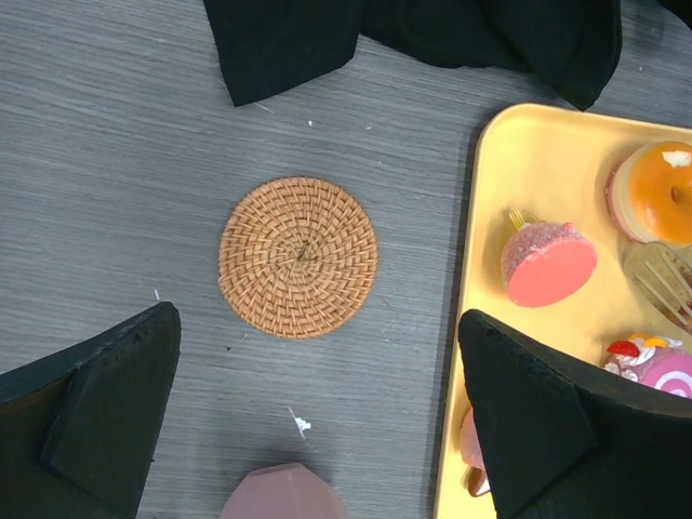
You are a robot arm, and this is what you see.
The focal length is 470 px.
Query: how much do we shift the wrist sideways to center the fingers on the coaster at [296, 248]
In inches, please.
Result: 0.5 inches to the left.
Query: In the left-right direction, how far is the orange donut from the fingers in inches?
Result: 8.5 inches to the right.
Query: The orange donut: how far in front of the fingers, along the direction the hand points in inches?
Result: 5.4 inches.
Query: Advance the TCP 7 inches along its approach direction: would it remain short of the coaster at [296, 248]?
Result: No.
